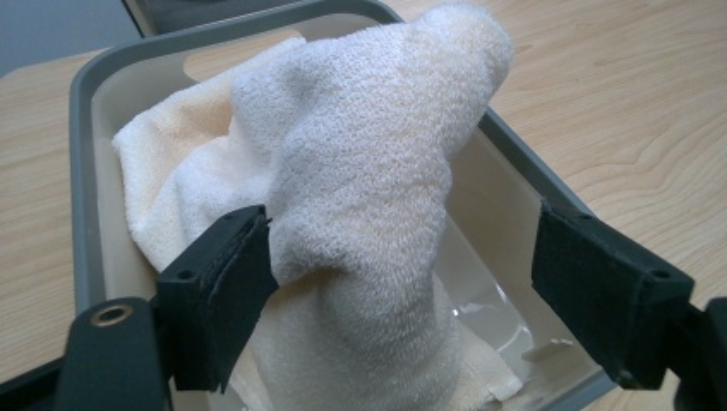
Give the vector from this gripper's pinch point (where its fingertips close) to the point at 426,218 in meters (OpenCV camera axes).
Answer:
(0.008, -0.004, -0.009)

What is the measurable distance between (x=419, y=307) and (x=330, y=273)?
0.093 ft

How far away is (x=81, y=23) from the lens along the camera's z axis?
1130 millimetres

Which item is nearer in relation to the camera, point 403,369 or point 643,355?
point 643,355

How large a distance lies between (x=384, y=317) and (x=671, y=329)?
0.209 feet

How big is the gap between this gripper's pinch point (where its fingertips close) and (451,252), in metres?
0.14

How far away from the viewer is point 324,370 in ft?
0.42

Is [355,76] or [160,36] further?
[160,36]

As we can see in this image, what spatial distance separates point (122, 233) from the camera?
0.18m

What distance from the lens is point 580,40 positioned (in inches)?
15.06

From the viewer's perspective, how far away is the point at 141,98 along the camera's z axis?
240 mm

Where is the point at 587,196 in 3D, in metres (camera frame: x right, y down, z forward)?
(0.163, -0.007, 0.269)

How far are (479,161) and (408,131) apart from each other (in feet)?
0.37

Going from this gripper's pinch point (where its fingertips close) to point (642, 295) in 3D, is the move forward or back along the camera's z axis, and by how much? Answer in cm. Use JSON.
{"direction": "back", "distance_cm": 4.7}

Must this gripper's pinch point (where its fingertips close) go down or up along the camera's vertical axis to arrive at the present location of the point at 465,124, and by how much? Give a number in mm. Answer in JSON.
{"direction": "up", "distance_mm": 34}

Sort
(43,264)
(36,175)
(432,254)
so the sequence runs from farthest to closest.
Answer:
(36,175), (43,264), (432,254)

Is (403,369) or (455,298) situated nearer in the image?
(403,369)

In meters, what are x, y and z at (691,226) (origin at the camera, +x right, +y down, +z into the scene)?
(0.226, 0.015, 0.255)

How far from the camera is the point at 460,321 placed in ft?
0.70

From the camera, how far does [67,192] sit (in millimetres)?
275

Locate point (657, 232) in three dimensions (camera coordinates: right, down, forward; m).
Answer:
(0.201, 0.018, 0.252)

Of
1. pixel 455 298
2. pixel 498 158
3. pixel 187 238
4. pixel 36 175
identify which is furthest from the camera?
pixel 36 175

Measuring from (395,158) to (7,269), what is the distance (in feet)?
0.92

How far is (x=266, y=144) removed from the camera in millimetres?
160

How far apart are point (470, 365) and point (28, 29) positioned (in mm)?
1504

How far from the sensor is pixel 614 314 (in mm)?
72

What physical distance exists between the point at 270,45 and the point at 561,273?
23.7cm
